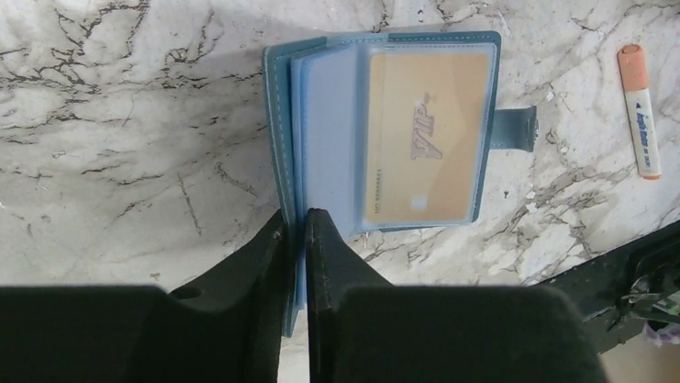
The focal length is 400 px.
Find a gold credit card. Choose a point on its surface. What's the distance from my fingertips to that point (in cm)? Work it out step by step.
Where the fingertips would meet: at (299, 217), depth ≈ 14.9 cm
Gold credit card: at (427, 86), depth ≈ 18.6 cm
Forward = object depth - fingertip depth = 18.6 - 14.9 = 3.7 cm
Right of the fingertips ≈ 5.8 cm
Down from the fingertips ≈ -5.6 cm
Straight-line distance = √(forward² + right² + down²) = √(3.7² + 5.8² + (-5.6)²) = 8.9 cm
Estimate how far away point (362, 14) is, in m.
0.178
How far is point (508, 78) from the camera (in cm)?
22.6
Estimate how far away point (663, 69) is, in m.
0.283
